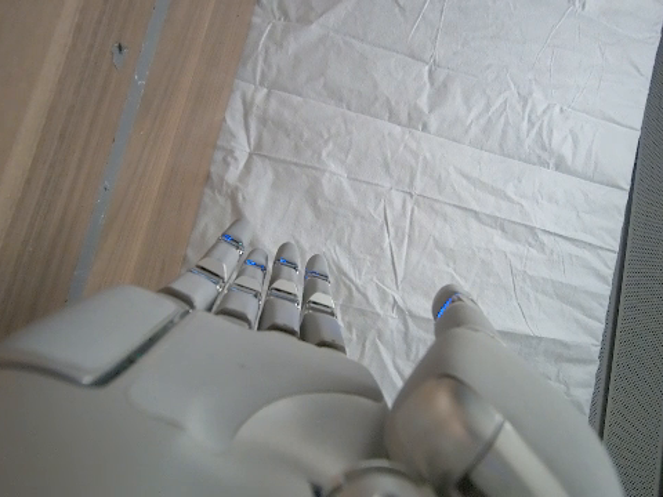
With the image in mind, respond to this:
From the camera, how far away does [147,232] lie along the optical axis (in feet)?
1.048

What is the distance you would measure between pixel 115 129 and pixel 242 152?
0.287 m

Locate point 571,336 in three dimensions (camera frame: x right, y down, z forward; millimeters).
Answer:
(484, 164, 618)

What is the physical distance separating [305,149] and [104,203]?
1.126 feet

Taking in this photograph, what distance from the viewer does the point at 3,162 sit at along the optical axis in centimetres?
14.4

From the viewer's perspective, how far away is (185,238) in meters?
0.452

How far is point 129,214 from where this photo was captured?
0.904 ft

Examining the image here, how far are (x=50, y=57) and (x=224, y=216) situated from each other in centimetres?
33.5

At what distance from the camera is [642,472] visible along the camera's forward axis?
3.438 ft

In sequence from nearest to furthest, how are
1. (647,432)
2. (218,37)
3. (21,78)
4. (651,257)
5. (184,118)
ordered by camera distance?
1. (21,78)
2. (184,118)
3. (218,37)
4. (647,432)
5. (651,257)

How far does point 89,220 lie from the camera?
220 mm

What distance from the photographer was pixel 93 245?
23.1cm

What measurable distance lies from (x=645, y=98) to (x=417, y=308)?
67.2 cm

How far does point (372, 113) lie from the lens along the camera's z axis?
555 mm

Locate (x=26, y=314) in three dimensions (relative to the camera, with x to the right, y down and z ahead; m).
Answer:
(-0.182, 0.036, 0.181)

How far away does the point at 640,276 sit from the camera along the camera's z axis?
3.853ft

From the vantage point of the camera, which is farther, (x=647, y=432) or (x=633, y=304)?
(x=633, y=304)

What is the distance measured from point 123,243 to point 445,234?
0.494 meters

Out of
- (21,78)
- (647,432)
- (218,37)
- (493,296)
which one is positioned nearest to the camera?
(21,78)

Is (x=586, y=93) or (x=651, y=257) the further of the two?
(x=651, y=257)

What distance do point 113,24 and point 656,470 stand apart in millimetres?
1694

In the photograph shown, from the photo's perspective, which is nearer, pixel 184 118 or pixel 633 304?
pixel 184 118

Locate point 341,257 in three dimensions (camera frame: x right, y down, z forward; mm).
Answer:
(17, 15, 521)
